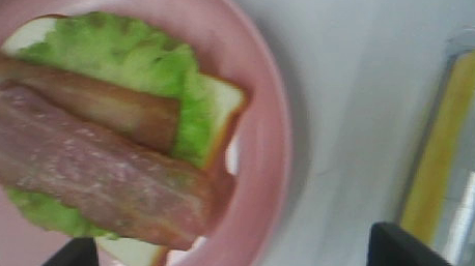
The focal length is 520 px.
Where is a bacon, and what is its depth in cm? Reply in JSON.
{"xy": [23, 142], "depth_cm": 26.2}
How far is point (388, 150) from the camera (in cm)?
27.4
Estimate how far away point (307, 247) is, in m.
0.276
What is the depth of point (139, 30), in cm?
26.3
